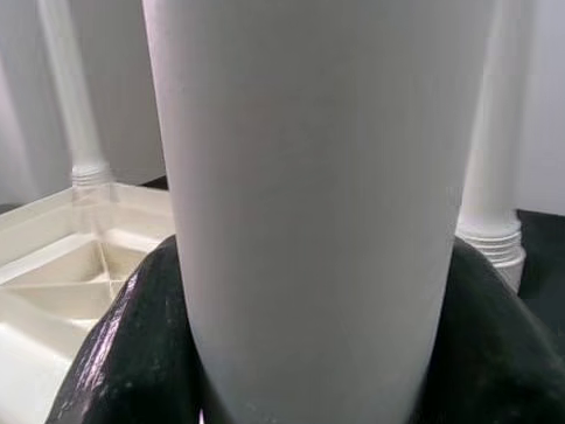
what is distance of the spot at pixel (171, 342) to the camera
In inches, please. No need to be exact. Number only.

2

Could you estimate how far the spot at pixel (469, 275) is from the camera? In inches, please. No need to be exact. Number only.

3

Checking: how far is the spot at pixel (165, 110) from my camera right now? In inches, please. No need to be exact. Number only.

2

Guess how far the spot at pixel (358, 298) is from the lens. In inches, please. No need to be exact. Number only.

2

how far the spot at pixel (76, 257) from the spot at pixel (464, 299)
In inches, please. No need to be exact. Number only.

17

